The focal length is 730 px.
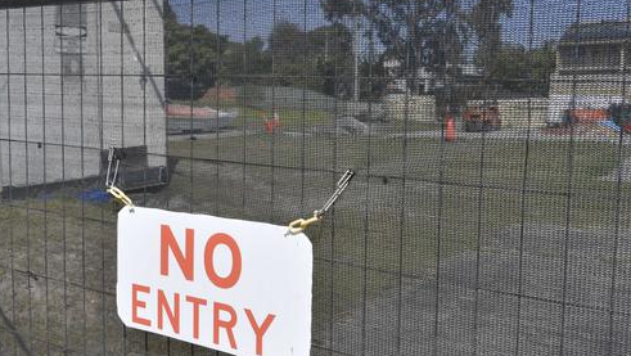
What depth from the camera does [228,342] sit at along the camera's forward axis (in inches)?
99.1

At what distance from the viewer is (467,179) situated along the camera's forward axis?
2.08 m

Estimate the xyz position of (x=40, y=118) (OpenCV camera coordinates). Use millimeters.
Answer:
(-1207, -259, 3154)

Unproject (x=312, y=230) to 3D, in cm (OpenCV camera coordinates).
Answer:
(-1, 17, 242)

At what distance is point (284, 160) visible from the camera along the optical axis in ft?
7.92

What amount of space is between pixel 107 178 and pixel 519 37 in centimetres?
168

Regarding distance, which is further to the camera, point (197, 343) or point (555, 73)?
point (197, 343)

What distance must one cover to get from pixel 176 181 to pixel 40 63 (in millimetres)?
942

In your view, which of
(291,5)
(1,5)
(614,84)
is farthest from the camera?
(1,5)

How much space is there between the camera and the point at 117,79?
112 inches

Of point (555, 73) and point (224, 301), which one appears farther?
point (224, 301)

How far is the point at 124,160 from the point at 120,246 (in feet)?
1.12

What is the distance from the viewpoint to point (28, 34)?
10.4 feet

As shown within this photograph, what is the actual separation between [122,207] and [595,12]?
1844 millimetres

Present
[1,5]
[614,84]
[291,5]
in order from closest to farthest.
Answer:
[614,84] < [291,5] < [1,5]

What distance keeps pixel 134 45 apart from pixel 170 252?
0.82m

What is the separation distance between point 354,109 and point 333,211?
1.10ft

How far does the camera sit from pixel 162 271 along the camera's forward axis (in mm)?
2661

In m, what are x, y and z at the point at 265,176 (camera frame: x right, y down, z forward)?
(-0.17, 0.00, 2.49)

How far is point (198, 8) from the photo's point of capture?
2.61 m

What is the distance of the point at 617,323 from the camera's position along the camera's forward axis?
1890 mm

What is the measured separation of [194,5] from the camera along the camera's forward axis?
2.62 metres
